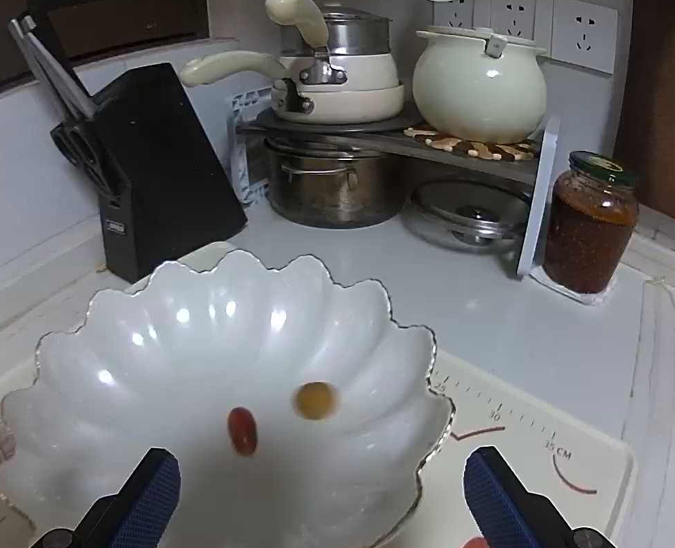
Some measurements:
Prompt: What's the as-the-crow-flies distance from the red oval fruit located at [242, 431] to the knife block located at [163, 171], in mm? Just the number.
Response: 284

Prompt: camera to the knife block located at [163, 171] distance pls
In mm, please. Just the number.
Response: 413

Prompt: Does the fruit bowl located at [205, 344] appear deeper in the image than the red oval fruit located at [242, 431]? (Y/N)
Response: Y

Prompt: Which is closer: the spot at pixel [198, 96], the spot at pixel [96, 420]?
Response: spot at pixel [96, 420]

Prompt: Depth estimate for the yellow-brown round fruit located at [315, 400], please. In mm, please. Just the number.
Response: 298

